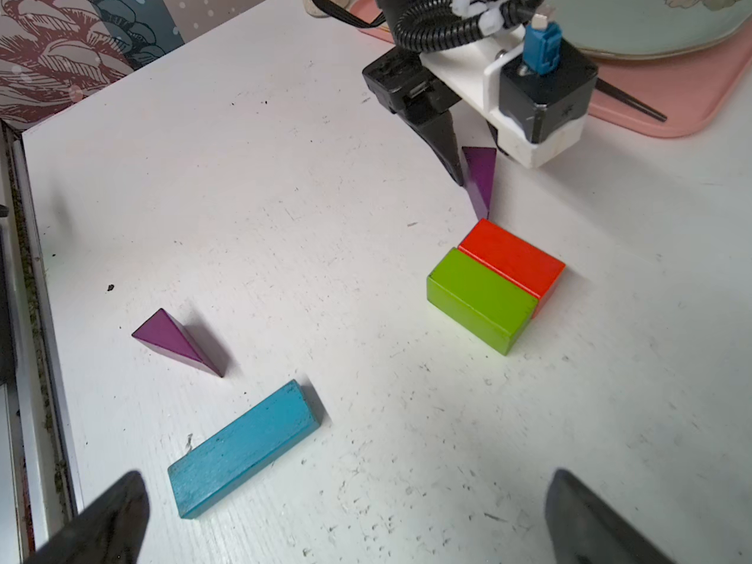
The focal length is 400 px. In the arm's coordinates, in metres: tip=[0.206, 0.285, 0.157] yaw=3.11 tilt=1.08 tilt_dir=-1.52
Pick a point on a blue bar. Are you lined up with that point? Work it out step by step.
Blue bar: at (242, 446)
Going straight down, the gripper lands at: (392, 531)
Offset right in the image ≈ -0.085 m
Offset up in the image ≈ 0.038 m
Image right, in the arm's axes = (cos(yaw), sin(yaw)) = (cos(3.11), sin(3.11)) = (-1.000, 0.032)
Image up, in the arm's axes = (-sin(yaw), cos(yaw)) = (-0.032, -1.000)
Move = offset right × image right + offset up × image up = -0.085 × (-1.000, 0.032) + 0.038 × (-0.032, -1.000) = (0.084, -0.041) m
New position = tip + move = (0.206, 0.285) + (0.084, -0.041) = (0.290, 0.244) m
Length of the move = √(0.084² + (-0.041)²) = 0.093 m
Lined up (within 0.02 m)? 0.093 ≥ 0.02, so no
